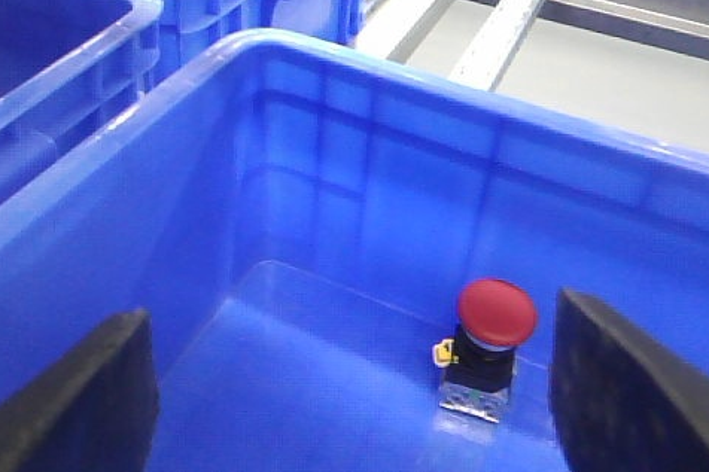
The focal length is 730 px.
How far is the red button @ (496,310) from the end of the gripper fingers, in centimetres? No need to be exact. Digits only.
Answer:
24
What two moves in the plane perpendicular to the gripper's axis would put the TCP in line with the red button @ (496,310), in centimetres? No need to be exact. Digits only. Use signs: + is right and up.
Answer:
(7, -12)
